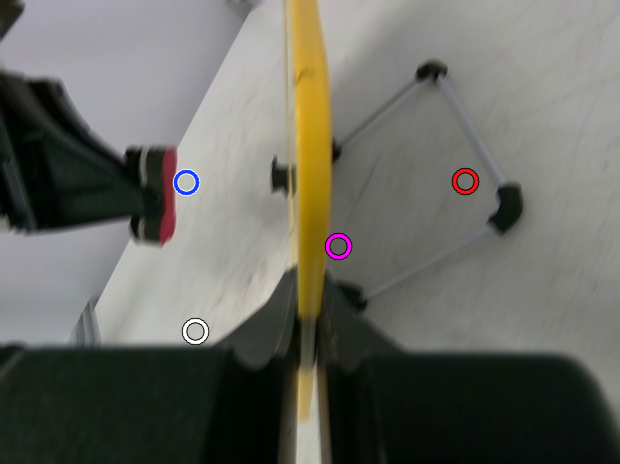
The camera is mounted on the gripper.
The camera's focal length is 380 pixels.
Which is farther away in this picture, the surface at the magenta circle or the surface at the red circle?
The surface at the magenta circle is farther.
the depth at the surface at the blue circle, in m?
It's about 0.638 m away.
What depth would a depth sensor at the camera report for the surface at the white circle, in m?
Close to 0.399 m.
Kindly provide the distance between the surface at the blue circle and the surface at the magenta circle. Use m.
About 0.435 m, straight-line.
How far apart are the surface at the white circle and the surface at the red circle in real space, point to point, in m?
~0.307 m
